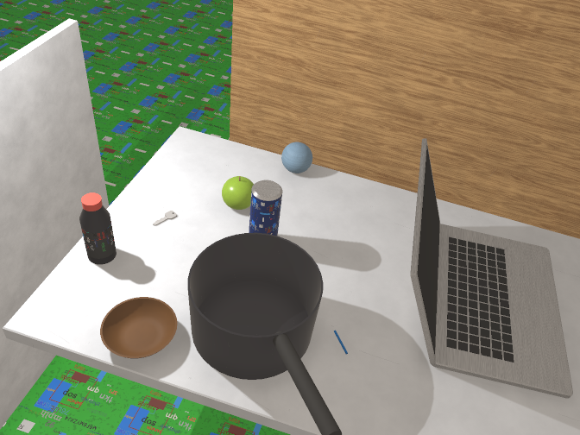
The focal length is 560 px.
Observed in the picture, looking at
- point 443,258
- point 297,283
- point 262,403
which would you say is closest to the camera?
point 262,403

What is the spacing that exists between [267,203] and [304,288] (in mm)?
156

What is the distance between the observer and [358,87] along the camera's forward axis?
145.9cm

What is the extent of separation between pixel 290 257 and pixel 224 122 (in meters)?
1.569

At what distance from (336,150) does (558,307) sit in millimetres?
803

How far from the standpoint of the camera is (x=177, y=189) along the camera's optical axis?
1.132 metres

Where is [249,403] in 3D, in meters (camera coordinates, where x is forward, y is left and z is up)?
(0.812, 0.059, -0.270)

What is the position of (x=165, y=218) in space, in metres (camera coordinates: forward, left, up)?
(1.064, 0.235, -0.002)

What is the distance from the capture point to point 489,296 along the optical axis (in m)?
0.987

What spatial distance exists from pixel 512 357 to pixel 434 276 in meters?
0.180

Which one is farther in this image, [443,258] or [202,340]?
[443,258]

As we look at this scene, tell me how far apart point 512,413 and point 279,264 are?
1.421 feet

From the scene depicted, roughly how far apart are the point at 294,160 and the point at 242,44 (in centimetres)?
49.1

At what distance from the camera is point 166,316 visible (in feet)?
2.921

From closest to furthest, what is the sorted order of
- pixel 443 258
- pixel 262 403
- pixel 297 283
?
pixel 262 403 < pixel 297 283 < pixel 443 258

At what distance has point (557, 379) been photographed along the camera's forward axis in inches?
34.38

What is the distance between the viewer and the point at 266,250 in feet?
3.035

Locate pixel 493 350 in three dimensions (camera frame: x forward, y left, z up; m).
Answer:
(0.901, -0.335, -0.220)

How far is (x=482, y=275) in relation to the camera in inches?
40.20

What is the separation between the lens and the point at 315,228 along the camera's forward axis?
3.572ft

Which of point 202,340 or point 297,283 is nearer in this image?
point 202,340

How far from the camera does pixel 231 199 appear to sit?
42.02 inches
